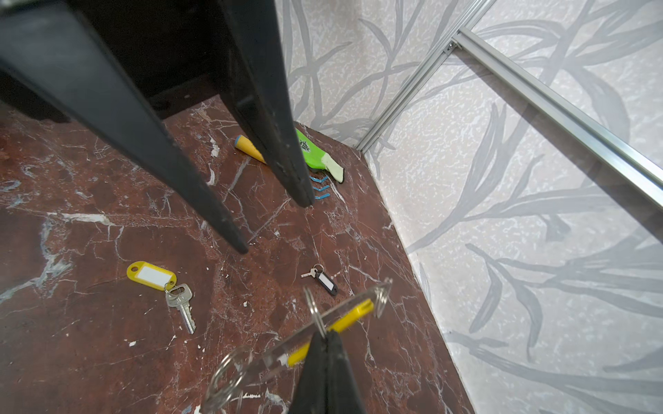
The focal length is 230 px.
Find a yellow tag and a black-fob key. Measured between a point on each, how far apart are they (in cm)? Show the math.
Yellow tag: at (143, 272), depth: about 25.9 cm
Black-fob key: at (328, 283), depth: about 39.6 cm
Offset across the image: about 21.5 cm
Depth offset = 39.6 - 25.9 = 13.7 cm
Distance = sqrt(offset across the image^2 + depth offset^2) = sqrt(21.5^2 + 13.7^2) = 25.5 cm
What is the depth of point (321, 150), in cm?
61.9
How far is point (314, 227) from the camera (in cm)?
46.1
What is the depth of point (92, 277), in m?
0.234
